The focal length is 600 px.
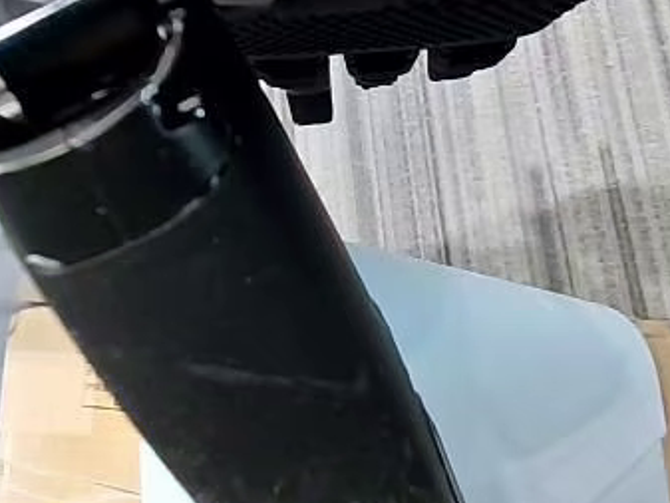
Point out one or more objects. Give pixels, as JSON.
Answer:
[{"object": "box wall", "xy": [515, 414]}]

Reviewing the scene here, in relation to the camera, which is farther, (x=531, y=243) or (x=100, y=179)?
(x=531, y=243)

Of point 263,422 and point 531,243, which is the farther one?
point 531,243

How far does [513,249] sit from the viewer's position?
607mm

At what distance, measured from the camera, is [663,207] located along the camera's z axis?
20.39 inches

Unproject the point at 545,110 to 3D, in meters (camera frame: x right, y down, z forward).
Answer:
(0.209, -0.141, 0.601)

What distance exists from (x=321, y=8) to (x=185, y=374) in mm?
41

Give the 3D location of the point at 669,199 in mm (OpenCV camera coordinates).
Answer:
(280, -44, 515)

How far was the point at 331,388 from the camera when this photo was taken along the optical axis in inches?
2.61

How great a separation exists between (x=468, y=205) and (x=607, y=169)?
145 mm

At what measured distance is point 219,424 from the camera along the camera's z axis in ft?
0.213

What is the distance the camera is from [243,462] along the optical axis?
6.8 cm

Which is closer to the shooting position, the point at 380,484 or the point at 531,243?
the point at 380,484

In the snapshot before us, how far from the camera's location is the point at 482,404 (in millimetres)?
176

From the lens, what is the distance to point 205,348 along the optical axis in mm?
61

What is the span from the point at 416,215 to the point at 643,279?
9.92 inches

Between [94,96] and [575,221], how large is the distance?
568mm

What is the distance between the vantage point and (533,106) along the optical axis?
2.007ft
